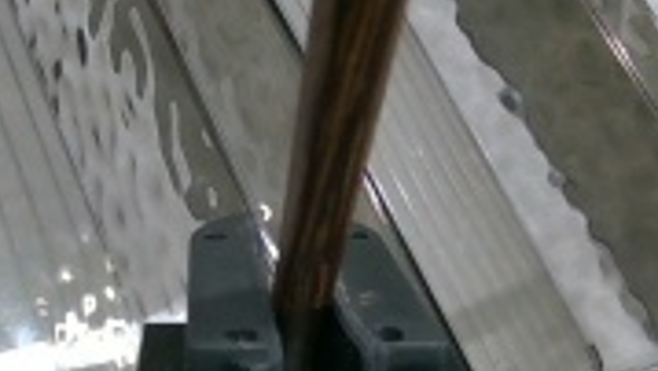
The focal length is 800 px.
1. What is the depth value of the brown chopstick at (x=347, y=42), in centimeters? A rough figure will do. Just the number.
6
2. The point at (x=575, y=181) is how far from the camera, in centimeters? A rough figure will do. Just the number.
34
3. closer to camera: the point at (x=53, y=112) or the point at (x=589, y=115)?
point at (x=53, y=112)
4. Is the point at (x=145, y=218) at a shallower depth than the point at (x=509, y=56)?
Yes
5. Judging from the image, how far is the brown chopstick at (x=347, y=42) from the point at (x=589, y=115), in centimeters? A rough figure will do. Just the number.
28
